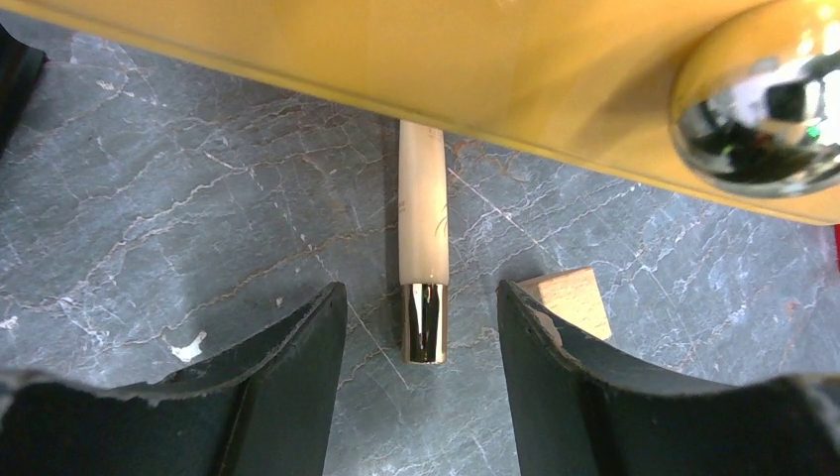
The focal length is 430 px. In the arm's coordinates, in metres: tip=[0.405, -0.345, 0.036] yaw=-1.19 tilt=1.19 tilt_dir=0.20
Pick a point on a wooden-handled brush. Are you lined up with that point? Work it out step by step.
Wooden-handled brush: at (424, 218)
Spot straight below the gripper: (421, 292)
Error right in the image ≈ 0.003 m
Error up in the image ≈ 0.028 m
Image right, in the arm's axes = (cos(yaw), sin(yaw)) = (cos(-1.19), sin(-1.19)) = (0.372, -0.928)
Image up, in the arm's axes = (-sin(yaw), cos(yaw)) = (0.928, 0.372)
Move = error right * image right + error up * image up = 0.003 * (0.372, -0.928) + 0.028 * (0.928, 0.372) = (0.027, 0.008) m
Goal = tip + move = (0.405, -0.345) + (0.027, 0.008) = (0.432, -0.337) m
Distance to move = sqrt(0.027^2 + 0.008^2) = 0.028 m
Lined up (within 0.02 m)? 0.028 >= 0.02, so no
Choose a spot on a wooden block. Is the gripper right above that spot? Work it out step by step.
Wooden block: at (565, 297)
Spot straight below the gripper: (421, 292)
Error right in the image ≈ 0.058 m
Error up in the image ≈ 0.000 m
Image right, in the arm's axes = (cos(yaw), sin(yaw)) = (cos(-1.19), sin(-1.19)) = (0.372, -0.928)
Image up, in the arm's axes = (-sin(yaw), cos(yaw)) = (0.928, 0.372)
Move = error right * image right + error up * image up = 0.058 * (0.372, -0.928) + 0.000 * (0.928, 0.372) = (0.022, -0.054) m
Goal = tip + move = (0.405, -0.345) + (0.022, -0.054) = (0.427, -0.399) m
Distance to move = sqrt(0.022^2 + (-0.054)^2) = 0.058 m
Lined up (within 0.02 m)? 0.058 >= 0.02, so no
